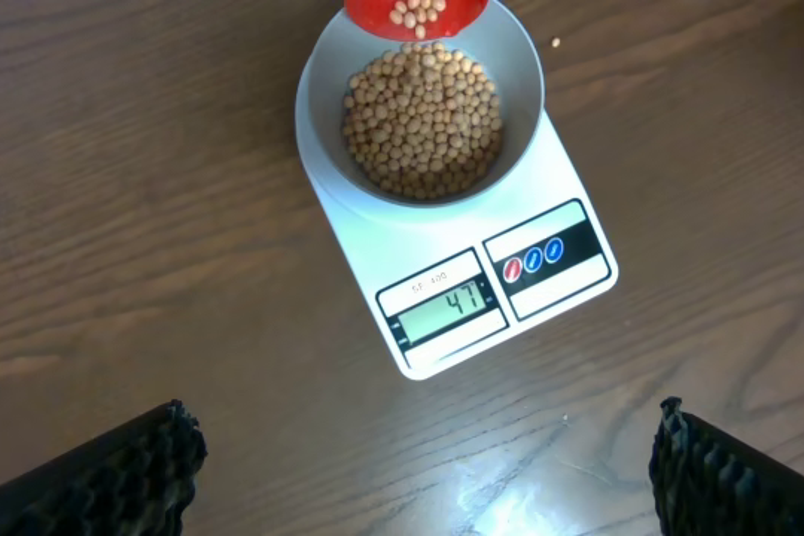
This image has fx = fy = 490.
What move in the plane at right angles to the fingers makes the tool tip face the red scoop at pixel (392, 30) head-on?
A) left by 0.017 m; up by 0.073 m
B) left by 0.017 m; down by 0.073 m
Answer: A)
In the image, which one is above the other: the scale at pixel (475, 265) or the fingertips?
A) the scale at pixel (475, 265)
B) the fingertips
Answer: A)
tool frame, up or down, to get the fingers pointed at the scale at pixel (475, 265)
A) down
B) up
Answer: A)
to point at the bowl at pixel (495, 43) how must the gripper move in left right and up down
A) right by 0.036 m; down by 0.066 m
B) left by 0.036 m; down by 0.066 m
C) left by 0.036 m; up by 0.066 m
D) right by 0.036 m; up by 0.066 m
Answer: D)
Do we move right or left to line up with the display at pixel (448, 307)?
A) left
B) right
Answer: B)
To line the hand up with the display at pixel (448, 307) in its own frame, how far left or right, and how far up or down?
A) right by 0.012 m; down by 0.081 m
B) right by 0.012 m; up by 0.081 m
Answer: A)
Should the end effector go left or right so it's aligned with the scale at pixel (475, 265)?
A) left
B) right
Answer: B)
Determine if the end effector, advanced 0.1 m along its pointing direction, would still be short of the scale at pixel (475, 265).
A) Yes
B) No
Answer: A)
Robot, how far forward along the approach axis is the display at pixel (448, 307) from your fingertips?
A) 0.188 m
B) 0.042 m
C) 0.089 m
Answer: A)
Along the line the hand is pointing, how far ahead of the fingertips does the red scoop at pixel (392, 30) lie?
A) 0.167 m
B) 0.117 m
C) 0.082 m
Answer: A)
